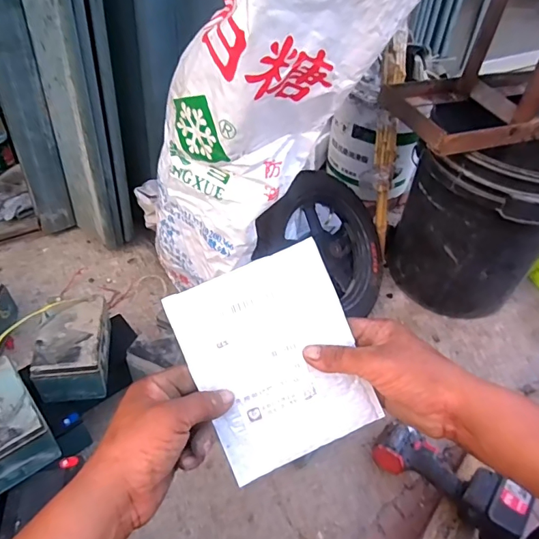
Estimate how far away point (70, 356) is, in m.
0.704
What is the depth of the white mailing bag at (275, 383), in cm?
40.7
